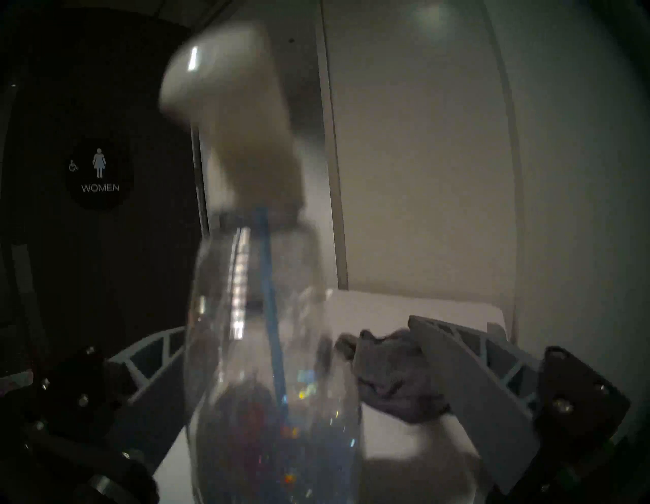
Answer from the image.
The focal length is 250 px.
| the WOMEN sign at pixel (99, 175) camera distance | 34.1 inches. |
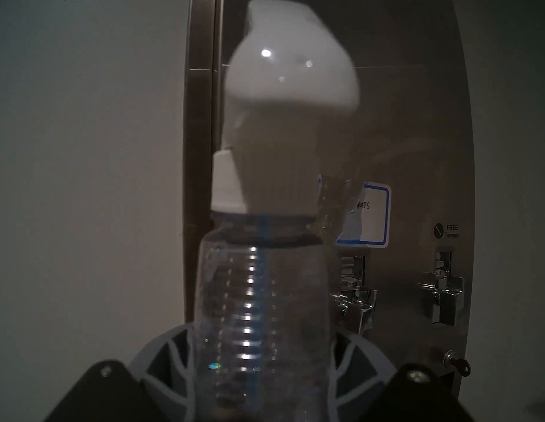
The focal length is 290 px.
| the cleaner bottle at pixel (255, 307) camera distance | 2.9 inches. |
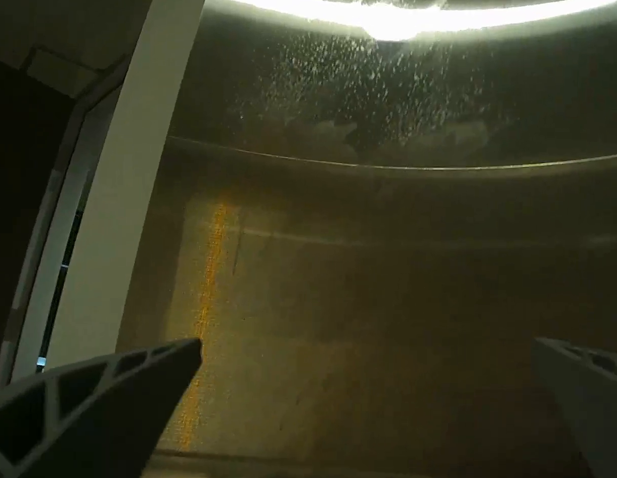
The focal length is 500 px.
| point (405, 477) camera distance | 5.4 inches. |
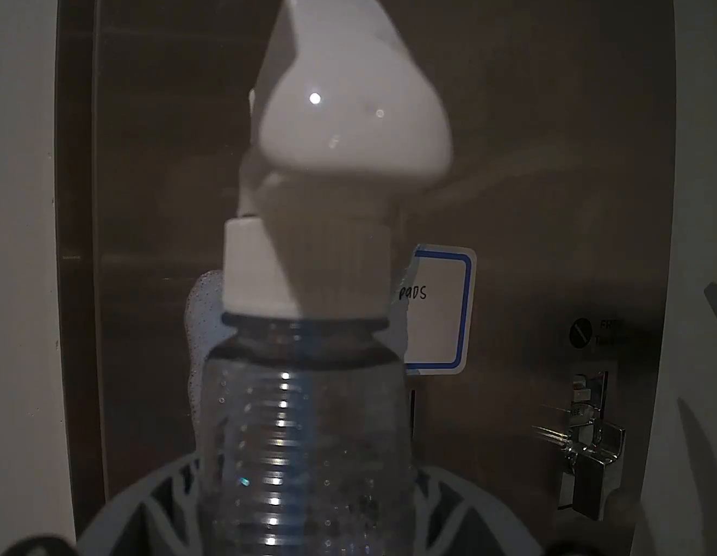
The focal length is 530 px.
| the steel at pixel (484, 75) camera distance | 9.6 inches. |
